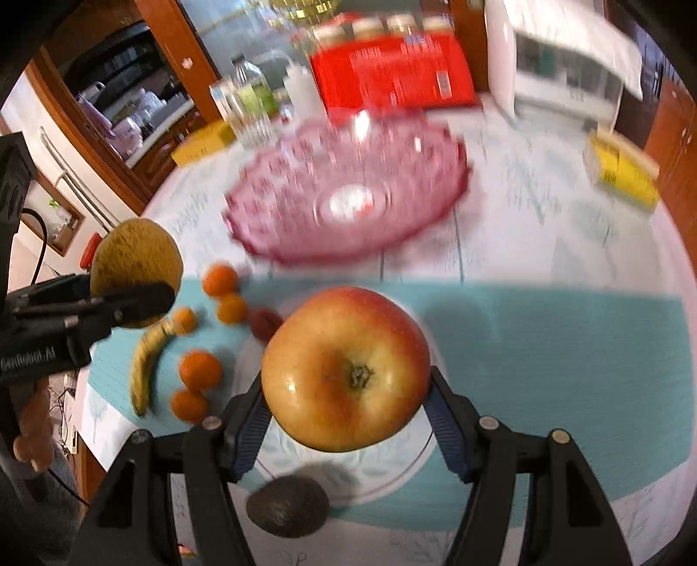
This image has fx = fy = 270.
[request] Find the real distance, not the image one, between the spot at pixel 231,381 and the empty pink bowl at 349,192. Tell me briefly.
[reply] Close to 26.4 centimeters.
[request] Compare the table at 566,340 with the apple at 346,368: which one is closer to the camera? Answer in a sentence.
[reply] It's the apple.
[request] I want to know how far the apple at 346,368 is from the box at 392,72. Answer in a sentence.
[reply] My estimate is 47.3 centimeters.
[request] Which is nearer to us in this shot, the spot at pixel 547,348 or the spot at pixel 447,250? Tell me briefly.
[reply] Should be the spot at pixel 547,348.
